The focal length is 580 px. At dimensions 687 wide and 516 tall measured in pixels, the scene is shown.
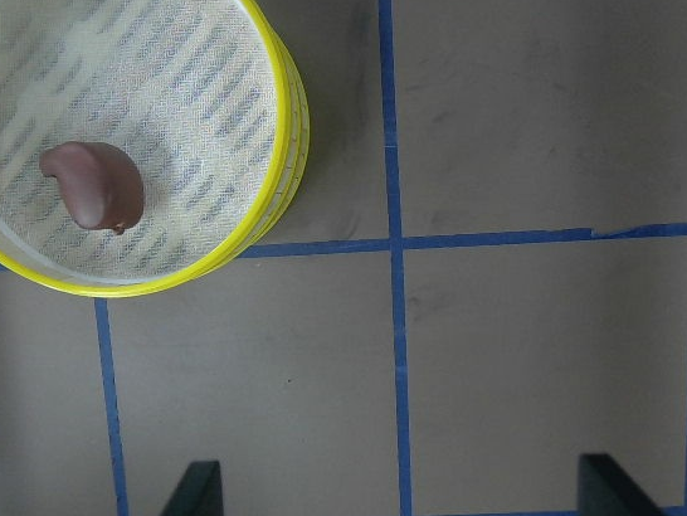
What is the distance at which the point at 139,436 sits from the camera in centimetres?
49.7

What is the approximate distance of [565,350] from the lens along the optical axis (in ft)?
1.534

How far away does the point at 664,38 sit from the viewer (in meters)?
0.428

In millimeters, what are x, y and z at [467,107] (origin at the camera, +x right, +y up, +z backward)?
(95, 115, -443)

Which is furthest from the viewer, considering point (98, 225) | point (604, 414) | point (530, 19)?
point (604, 414)

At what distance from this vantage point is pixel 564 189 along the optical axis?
449 mm

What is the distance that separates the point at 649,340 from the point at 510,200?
0.161m

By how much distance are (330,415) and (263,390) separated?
5.9cm

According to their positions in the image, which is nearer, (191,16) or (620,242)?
(191,16)

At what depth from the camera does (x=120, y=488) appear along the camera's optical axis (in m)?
0.506

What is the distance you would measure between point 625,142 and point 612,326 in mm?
145

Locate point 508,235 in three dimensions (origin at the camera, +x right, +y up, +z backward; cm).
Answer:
(13.1, 1.7, -45.6)

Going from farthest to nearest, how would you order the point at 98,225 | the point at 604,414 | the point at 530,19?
the point at 604,414 → the point at 530,19 → the point at 98,225

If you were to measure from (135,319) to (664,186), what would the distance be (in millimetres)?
435

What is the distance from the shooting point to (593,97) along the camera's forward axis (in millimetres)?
437

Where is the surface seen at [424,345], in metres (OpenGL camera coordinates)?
(0.066, -0.071, -0.473)

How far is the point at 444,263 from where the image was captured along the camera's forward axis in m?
0.462

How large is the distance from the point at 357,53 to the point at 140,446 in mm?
369

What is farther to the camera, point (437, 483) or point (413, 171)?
point (437, 483)

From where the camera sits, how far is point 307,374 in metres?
0.481

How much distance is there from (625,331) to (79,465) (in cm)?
47.0

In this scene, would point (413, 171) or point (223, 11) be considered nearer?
point (223, 11)

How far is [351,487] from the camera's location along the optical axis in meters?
0.494
